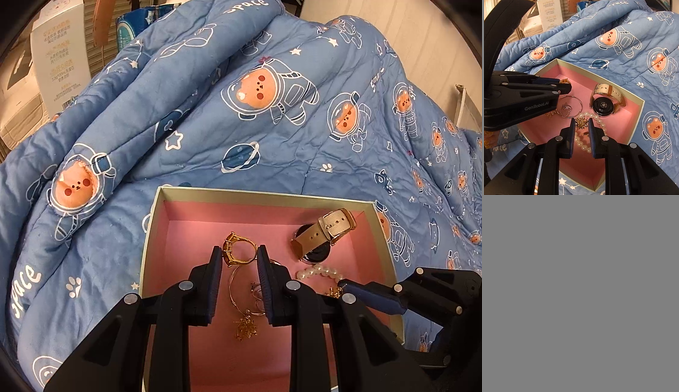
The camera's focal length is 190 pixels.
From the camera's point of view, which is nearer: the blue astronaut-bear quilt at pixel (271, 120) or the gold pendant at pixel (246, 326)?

gold pendant

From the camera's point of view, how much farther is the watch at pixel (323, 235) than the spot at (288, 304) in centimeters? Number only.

5.3

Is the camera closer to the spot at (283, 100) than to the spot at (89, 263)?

no

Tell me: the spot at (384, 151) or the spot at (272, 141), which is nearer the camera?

spot at (272, 141)

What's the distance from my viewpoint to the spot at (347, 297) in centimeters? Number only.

6.4

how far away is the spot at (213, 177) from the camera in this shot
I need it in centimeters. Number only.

19.3

